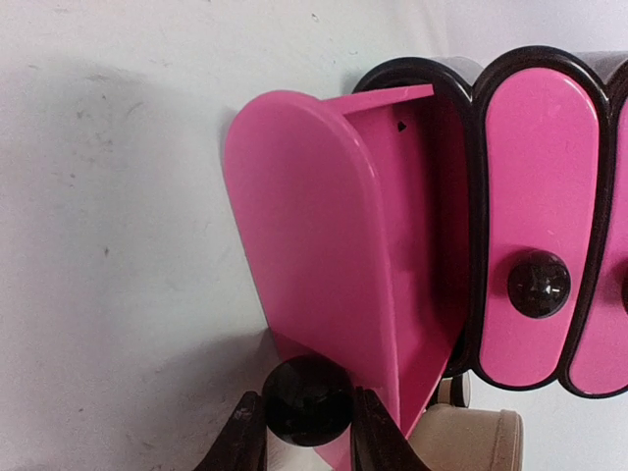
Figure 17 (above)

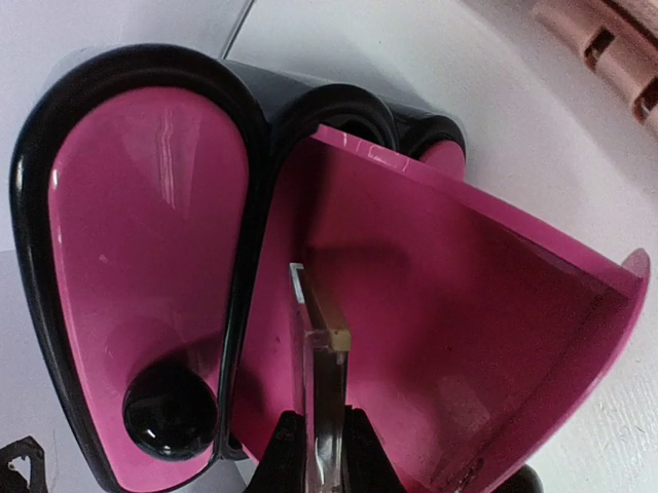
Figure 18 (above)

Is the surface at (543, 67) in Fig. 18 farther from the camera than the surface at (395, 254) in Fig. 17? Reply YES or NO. NO.
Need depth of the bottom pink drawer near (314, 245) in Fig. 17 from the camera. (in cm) 8 centimeters.
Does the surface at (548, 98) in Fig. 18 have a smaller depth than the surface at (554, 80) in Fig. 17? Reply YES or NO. NO.
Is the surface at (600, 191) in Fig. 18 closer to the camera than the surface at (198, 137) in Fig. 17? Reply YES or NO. NO.
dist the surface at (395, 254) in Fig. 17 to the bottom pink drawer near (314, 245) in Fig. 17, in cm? 11 centimeters.
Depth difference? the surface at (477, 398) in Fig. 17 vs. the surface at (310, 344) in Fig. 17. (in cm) 35 centimeters.
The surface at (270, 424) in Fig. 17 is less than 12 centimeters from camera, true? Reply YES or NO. YES.
